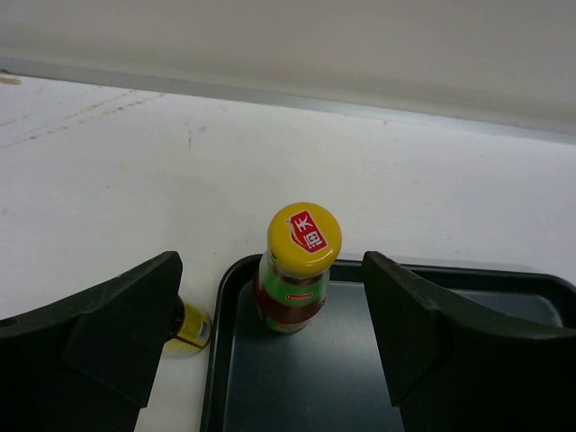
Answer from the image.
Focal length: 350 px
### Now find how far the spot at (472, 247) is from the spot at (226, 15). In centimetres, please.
Approx. 34.5 centimetres

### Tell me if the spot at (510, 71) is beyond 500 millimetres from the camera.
No

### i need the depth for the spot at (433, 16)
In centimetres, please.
Approx. 32.2 centimetres

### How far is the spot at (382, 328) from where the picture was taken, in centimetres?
Approx. 12.3 centimetres

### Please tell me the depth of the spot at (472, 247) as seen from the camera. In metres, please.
Approx. 0.360 metres

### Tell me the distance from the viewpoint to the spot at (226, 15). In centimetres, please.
Approx. 35.3 centimetres

